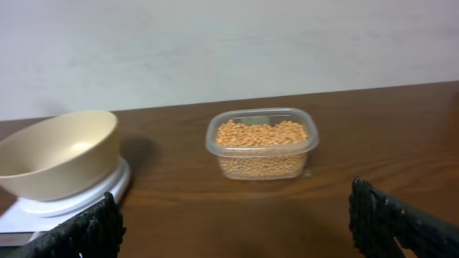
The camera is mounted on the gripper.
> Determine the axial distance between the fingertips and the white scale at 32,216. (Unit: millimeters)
Roughly 159 mm.
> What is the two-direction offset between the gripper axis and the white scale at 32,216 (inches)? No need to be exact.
Left by 10 in, down by 7 in.
